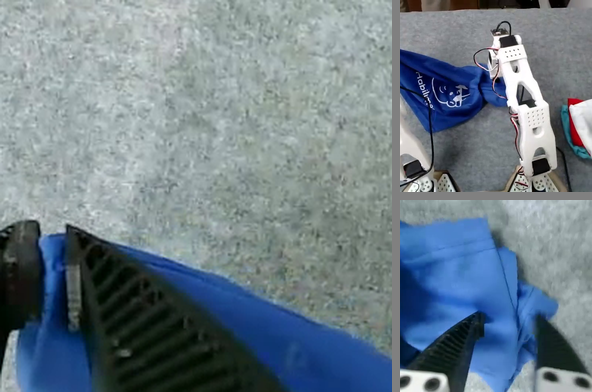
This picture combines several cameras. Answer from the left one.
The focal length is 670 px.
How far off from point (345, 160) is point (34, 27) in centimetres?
13.9

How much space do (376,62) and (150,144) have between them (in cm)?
9.8

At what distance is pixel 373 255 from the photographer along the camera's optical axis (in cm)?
28.5

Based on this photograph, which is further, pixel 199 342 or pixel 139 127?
pixel 139 127

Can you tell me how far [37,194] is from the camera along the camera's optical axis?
0.889ft

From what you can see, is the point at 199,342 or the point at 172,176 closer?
the point at 199,342

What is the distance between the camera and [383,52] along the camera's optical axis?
29.1 cm

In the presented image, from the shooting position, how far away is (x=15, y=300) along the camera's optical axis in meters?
0.12

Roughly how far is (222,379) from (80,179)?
189mm

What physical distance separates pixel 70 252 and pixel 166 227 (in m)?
0.15

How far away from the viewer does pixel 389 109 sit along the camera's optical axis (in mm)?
289

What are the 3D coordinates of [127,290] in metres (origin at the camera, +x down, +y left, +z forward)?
(0.016, 0.011, 0.113)

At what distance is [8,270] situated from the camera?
4.71 inches

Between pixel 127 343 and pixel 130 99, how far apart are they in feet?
0.62

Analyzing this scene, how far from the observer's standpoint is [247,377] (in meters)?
0.09

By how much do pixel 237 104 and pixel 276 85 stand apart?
0.02m

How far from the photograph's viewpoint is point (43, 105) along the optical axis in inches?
10.76

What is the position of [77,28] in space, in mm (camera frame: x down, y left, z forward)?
(-71, 49, 277)

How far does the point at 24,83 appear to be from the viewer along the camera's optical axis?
10.75 inches

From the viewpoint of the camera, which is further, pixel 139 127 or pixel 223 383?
pixel 139 127

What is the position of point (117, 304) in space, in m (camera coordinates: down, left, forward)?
(0.018, 0.013, 0.111)
